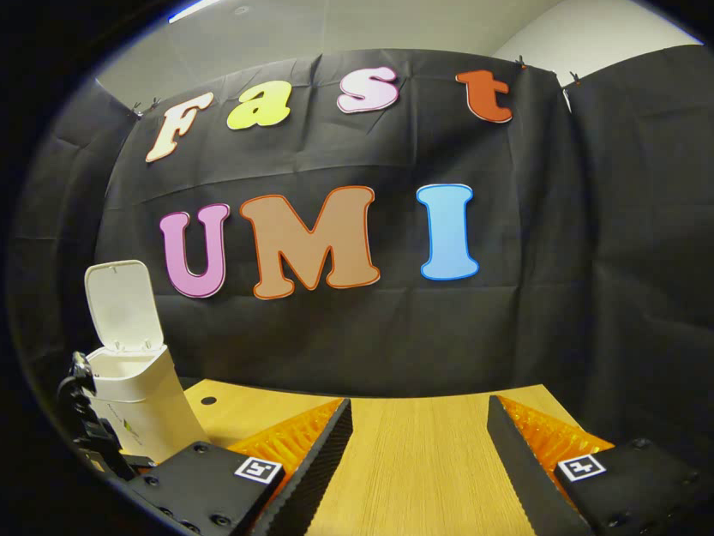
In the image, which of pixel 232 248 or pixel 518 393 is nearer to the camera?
pixel 518 393

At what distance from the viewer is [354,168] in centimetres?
73.5

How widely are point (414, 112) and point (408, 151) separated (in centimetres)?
15.4

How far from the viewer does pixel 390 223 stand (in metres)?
0.726

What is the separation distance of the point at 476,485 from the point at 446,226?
2.200 ft

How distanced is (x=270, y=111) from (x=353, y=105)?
0.283 meters

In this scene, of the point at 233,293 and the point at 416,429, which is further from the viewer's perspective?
the point at 233,293

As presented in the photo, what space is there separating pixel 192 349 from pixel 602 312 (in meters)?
1.345

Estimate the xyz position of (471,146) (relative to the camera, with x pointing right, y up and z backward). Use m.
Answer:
(0.302, 0.405, -0.691)

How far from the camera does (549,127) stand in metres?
0.647

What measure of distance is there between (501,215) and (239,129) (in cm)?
88.2

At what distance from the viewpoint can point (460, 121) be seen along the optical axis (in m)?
0.686

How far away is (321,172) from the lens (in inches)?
29.55

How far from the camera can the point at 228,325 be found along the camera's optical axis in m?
0.807

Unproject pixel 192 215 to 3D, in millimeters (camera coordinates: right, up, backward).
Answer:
(-552, 209, -806)

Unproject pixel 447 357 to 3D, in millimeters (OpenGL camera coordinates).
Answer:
(245, -275, -709)

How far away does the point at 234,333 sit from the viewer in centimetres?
80.6

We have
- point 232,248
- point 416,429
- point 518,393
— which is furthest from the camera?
point 232,248

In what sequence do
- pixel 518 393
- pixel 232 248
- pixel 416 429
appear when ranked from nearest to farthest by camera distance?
pixel 416 429, pixel 518 393, pixel 232 248

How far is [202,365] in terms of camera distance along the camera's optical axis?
33.00 inches

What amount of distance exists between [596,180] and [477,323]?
66.1cm

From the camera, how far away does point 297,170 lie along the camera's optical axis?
76.3 centimetres
